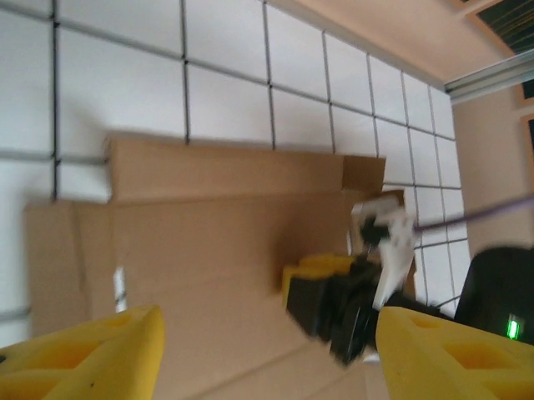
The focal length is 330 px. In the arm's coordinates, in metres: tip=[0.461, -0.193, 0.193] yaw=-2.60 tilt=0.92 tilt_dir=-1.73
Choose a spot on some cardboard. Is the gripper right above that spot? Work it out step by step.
Cardboard: at (209, 226)
Spot straight below the gripper: (100, 287)
Error right in the image ~ 0.085 m
Error up in the image ~ 0.050 m
Image right, in the arm's axes = (cos(yaw), sin(yaw)) = (cos(-2.60), sin(-2.60)) = (-0.857, -0.516)
Image up, in the arm's axes = (-sin(yaw), cos(yaw)) = (0.516, -0.857)
Move = error right * image right + error up * image up = 0.085 * (-0.857, -0.516) + 0.050 * (0.516, -0.857) = (-0.047, -0.087) m
New position = tip + move = (0.461, -0.193) + (-0.047, -0.087) = (0.414, -0.280) m
Distance to move = sqrt((-0.047)**2 + (-0.087)**2) = 0.099 m
Lined up (within 0.02 m)? 0.099 >= 0.02, so no
